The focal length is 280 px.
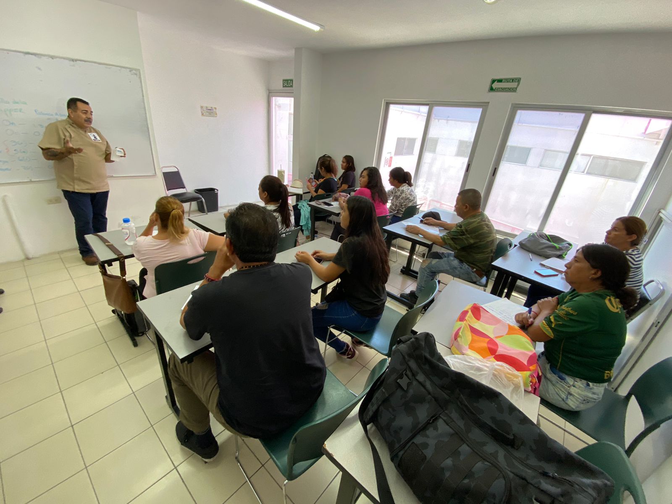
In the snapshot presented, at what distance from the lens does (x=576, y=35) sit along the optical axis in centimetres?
286

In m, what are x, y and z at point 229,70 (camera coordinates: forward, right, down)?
(5.16, -1.97, -3.35)

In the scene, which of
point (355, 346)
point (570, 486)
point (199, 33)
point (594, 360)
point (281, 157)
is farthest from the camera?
point (281, 157)

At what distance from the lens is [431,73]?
3.84m

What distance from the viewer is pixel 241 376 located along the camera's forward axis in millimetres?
1030

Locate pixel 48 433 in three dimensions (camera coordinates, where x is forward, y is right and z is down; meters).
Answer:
(1.59, -1.64, 1.04)

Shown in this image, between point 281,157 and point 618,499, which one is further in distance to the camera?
point 281,157

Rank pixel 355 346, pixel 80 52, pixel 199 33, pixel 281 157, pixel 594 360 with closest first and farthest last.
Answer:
pixel 594 360
pixel 355 346
pixel 80 52
pixel 199 33
pixel 281 157

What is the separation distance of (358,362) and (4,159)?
4137 millimetres

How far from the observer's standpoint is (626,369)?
6.50 feet

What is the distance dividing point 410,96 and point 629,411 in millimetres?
4103

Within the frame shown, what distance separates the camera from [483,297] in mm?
1885

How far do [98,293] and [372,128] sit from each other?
426 centimetres

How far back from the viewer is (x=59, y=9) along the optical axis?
9.48 ft

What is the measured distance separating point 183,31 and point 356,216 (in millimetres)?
4629

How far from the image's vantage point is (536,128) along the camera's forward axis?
3.38m

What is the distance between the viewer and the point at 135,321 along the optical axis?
225 centimetres

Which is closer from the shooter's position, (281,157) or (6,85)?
(6,85)

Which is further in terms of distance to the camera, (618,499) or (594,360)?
(594,360)

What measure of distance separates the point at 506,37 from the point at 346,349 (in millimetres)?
3866

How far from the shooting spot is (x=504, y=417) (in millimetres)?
835

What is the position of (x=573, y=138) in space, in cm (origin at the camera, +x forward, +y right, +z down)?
(322, 274, -130)

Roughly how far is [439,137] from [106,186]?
4464 millimetres
